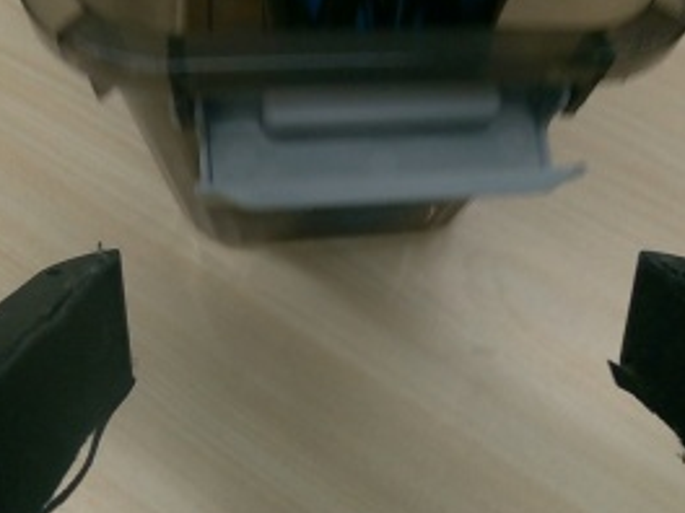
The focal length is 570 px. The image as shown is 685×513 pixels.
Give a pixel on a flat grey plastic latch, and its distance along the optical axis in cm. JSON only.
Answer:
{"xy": [380, 159], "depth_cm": 14.0}

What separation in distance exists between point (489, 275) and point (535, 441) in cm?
6.8

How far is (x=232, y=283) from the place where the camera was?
230mm

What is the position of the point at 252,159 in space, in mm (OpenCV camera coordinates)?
(-22, -24, 137)

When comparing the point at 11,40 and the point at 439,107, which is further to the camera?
the point at 11,40

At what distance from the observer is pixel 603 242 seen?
10.04 inches

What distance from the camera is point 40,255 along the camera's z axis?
22.6cm

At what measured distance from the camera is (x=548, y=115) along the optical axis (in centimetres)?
14.5

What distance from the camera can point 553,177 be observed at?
0.435 ft

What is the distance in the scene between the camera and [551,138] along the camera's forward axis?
0.915ft

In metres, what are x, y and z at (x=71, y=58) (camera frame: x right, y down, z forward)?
(-0.057, -0.042, 0.115)

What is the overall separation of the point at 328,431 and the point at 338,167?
0.372ft

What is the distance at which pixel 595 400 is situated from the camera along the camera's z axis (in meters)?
0.227

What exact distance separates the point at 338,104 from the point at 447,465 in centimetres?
14.3

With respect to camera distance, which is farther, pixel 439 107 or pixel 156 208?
pixel 156 208

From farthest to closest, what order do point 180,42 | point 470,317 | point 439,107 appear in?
1. point 470,317
2. point 439,107
3. point 180,42

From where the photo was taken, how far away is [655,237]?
26.0 centimetres

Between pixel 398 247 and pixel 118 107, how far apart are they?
0.480 ft
